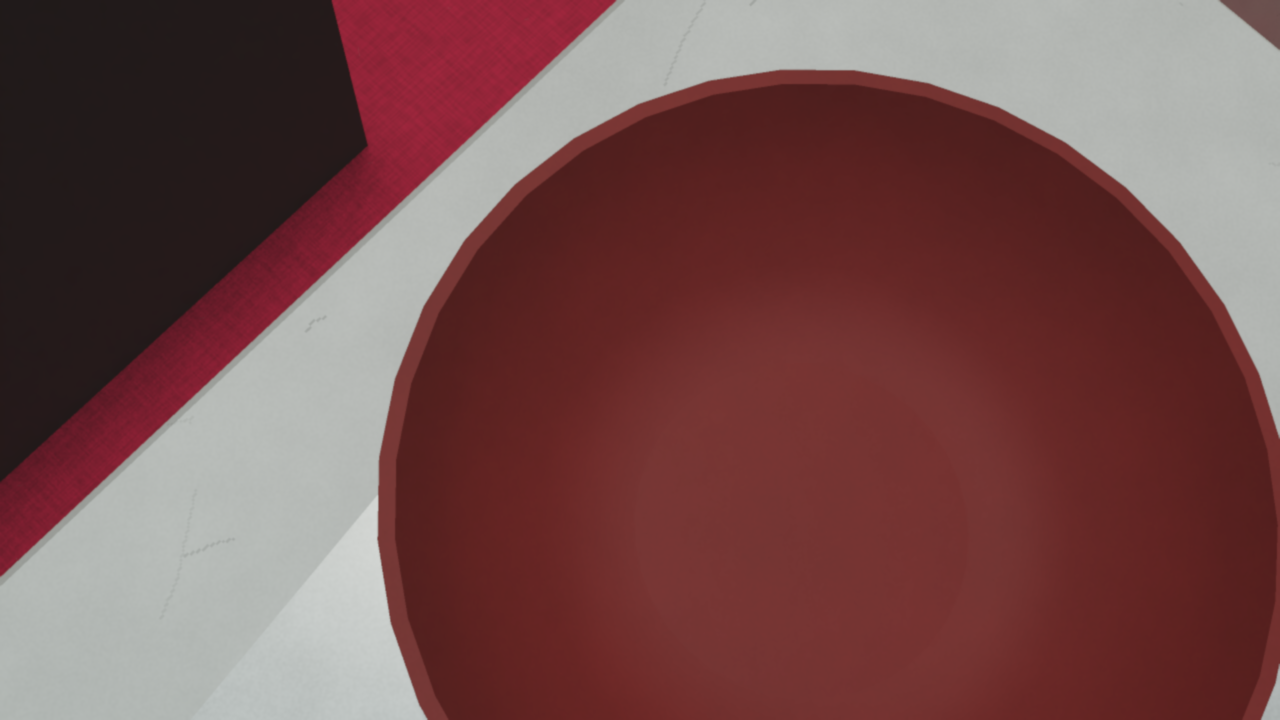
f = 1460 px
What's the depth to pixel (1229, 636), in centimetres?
26.4 centimeters
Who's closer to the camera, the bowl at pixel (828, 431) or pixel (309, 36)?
the bowl at pixel (828, 431)
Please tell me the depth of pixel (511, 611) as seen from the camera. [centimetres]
27.3 centimeters
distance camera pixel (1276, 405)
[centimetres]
31.6 centimeters
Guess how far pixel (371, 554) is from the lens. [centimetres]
29.2 centimeters
